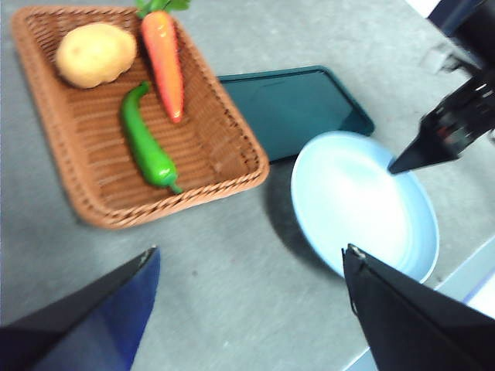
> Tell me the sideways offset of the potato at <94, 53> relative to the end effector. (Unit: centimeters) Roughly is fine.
Estimate: 17 centimeters left.
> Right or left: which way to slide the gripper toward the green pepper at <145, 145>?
Left, no doubt.
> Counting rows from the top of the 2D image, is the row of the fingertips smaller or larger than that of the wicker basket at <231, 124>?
The row number is larger for the fingertips.
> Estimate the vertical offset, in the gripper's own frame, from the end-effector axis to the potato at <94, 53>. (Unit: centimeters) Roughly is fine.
Move 7 centimeters up.
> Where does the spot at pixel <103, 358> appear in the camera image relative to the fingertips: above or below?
The spot at pixel <103, 358> appears below the fingertips in the camera image.
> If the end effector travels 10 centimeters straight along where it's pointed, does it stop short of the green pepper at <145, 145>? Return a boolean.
true
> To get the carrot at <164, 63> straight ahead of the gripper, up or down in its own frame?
You'd move up.
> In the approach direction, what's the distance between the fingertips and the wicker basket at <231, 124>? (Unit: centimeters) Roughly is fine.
30 centimeters from the fingertips.
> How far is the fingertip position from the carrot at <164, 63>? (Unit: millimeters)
It measures 372 millimeters.
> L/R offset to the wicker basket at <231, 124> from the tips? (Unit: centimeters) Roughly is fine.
3 centimeters left, approximately.
